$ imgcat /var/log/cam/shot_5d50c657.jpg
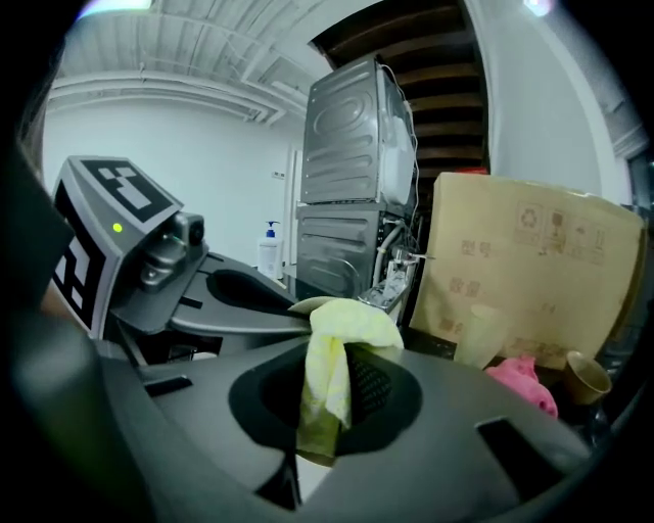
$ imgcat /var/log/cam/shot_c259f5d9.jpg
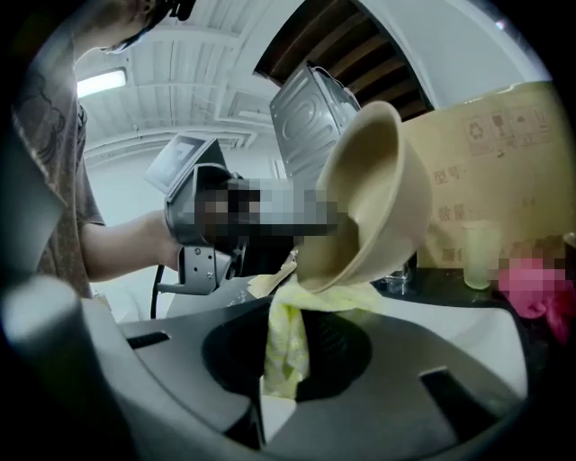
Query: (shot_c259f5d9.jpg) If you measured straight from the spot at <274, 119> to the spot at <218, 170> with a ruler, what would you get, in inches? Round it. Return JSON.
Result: {"value_in": 41}
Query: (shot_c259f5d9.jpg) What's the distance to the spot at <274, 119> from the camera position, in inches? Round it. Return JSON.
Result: {"value_in": 33}
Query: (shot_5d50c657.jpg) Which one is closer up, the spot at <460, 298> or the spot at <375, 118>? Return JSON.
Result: {"value": "spot at <460, 298>"}
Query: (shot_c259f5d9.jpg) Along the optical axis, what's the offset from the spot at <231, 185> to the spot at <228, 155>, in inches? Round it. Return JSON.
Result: {"value_in": 77}
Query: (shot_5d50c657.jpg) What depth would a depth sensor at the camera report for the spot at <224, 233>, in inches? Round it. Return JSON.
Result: {"value_in": 70}
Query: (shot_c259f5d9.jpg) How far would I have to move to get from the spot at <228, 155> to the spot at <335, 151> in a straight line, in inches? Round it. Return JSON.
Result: {"value_in": 99}
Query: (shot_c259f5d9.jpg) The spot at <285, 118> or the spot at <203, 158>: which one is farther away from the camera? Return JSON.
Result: {"value": "spot at <285, 118>"}
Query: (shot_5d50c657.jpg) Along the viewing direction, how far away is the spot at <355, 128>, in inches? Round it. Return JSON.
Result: {"value_in": 22}
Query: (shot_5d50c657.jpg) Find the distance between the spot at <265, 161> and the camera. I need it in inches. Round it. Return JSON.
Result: {"value_in": 76}
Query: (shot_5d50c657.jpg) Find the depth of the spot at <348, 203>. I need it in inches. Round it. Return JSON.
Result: {"value_in": 25}
